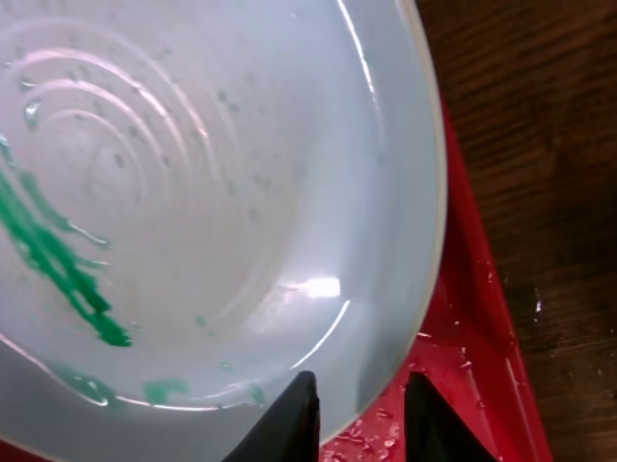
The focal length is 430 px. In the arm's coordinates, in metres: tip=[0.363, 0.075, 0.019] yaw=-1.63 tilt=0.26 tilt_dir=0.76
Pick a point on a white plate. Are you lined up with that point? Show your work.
White plate: pixel (217, 125)
Going straight down, the gripper lands at: (375, 347)
Offset right in the picture ≈ -0.042 m
Offset up in the picture ≈ 0.057 m
Picture right, in the arm's axes = (cos(yaw), sin(yaw)) = (cos(-1.63), sin(-1.63)) = (-0.059, -0.998)
Picture up, in the arm's axes = (-sin(yaw), cos(yaw)) = (0.998, -0.059)
Move = offset right × picture right + offset up × picture up = -0.042 × (-0.059, -0.998) + 0.057 × (0.998, -0.059) = (0.059, 0.039) m
Goal = tip + move = (0.363, 0.075) + (0.059, 0.039) = (0.422, 0.114) m
Length of the move = √(0.059² + 0.039²) = 0.071 m
Lined up (within 0.02 m)? 0.071 ≥ 0.02, so no
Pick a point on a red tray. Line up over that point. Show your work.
Red tray: pixel (465, 349)
Going straight down, the gripper lands at: (375, 347)
Offset right in the picture ≈ 0.024 m
Offset up in the picture ≈ -0.004 m
Picture right, in the arm's axes = (cos(yaw), sin(yaw)) = (cos(-1.63), sin(-1.63)) = (-0.059, -0.998)
Picture up, in the arm's axes = (-sin(yaw), cos(yaw)) = (0.998, -0.059)
Move = offset right × picture right + offset up × picture up = 0.024 × (-0.059, -0.998) + (-0.004) × (0.998, -0.059) = (-0.005, -0.024) m
Goal = tip + move = (0.363, 0.075) + (-0.005, -0.024) = (0.358, 0.051) m
Length of the move = √((-0.005)² + (-0.024)²) = 0.025 m
Lined up already (within 0.02 m)? 0.025 ≥ 0.02, so no
